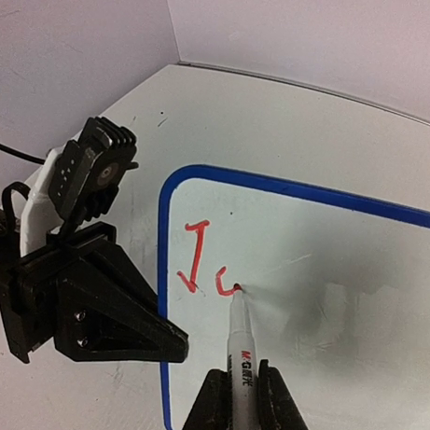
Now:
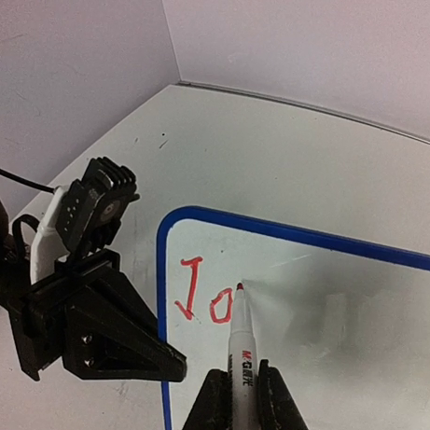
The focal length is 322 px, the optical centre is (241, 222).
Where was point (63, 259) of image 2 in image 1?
[56, 231]
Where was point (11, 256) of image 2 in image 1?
[0, 228]
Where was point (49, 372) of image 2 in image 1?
[40, 355]
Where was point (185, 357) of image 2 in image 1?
[187, 335]
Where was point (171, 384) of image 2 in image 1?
[171, 366]
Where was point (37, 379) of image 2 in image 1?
[27, 361]
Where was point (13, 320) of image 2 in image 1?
[1, 296]
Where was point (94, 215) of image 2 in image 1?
[90, 177]
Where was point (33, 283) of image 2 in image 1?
[22, 255]
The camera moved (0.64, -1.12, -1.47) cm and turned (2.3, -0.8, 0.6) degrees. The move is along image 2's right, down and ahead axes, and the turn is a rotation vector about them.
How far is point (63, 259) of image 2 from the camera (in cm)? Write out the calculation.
Same point in image 1: (56, 231)
Lens distortion: too large to triangulate
Estimated depth ≈ 18.5 cm
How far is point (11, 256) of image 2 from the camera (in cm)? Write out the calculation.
Same point in image 1: (0, 228)
Lens distortion: too large to triangulate
Estimated depth ≈ 18.6 cm
